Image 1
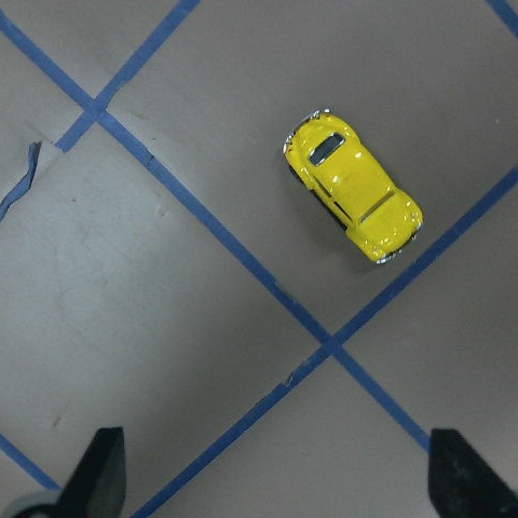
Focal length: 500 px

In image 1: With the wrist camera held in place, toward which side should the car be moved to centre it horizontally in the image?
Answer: left
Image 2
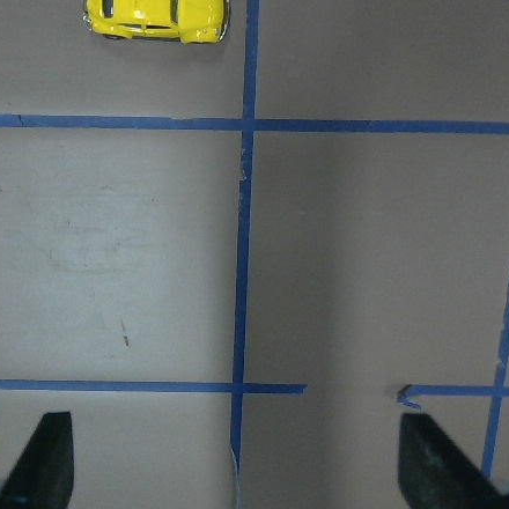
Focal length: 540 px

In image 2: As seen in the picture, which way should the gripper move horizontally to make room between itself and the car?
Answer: right
